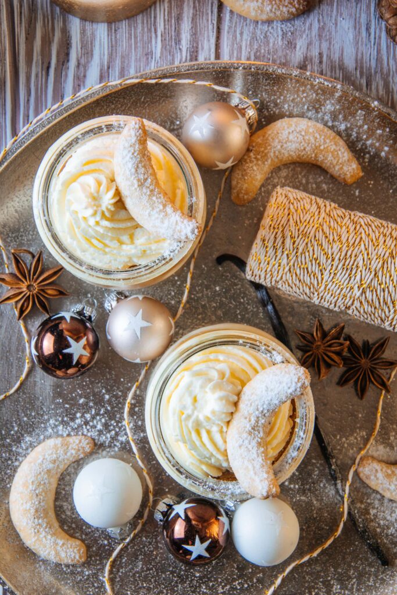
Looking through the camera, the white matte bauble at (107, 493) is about 40.1 cm away.
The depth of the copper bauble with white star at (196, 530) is 40.2 cm.
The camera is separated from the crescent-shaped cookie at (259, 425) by 37.0 cm.
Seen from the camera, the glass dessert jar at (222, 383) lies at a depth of 38.2 cm.
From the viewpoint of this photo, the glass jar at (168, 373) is 40.5 cm away.
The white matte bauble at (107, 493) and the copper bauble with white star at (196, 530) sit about 4.5 cm from each other.
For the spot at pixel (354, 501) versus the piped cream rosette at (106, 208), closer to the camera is the piped cream rosette at (106, 208).
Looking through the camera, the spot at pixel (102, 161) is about 38.5 cm away.
